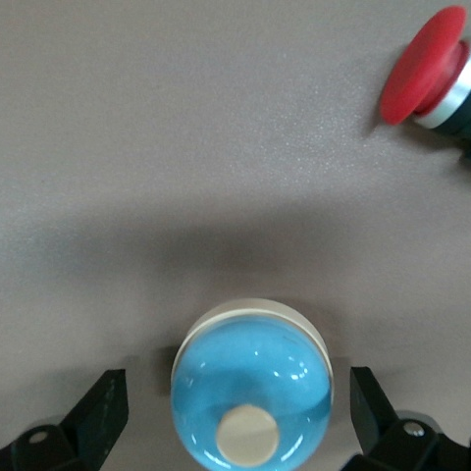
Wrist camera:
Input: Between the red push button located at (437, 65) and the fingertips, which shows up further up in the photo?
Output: the red push button located at (437, 65)
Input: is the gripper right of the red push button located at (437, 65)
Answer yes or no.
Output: no
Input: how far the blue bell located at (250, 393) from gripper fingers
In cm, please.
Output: 4.5
